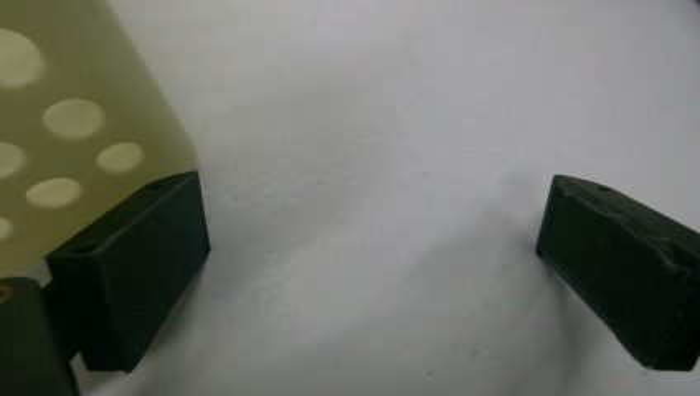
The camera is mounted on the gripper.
Point x=142, y=53 has a depth from the camera of 124 millimeters.
Point x=382, y=266 has a depth from the camera of 95 millimeters.
Point x=182, y=276 has a depth from the camera of 78 millimeters.
Point x=169, y=165 has a depth from the camera of 87 millimeters.
Point x=132, y=263 has a depth from the camera of 63 millimeters.
Point x=177, y=207 has a depth from the camera of 77 millimeters.
From the viewpoint of this photo, point x=96, y=185 is 83 millimeters away.
Point x=182, y=276 and point x=169, y=165 are 28 millimeters apart.
